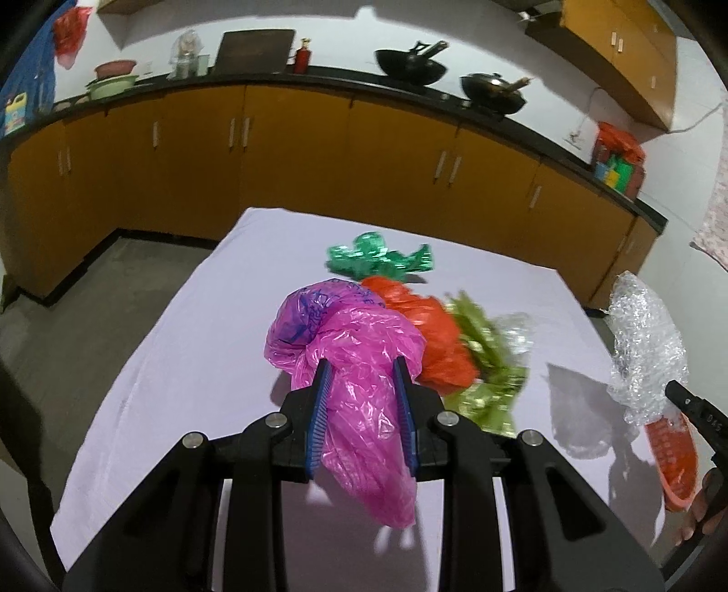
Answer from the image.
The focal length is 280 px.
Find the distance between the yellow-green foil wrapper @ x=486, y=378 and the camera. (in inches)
About 8.7 inches
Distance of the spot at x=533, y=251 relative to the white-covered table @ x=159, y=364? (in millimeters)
About 1377 millimeters
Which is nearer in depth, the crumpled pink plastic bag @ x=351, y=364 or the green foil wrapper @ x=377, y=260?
The crumpled pink plastic bag
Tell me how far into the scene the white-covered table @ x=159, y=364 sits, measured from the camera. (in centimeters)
About 17.8 centimeters
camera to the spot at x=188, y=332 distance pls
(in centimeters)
About 21.2 centimeters
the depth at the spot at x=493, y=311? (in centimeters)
About 33.4 centimeters
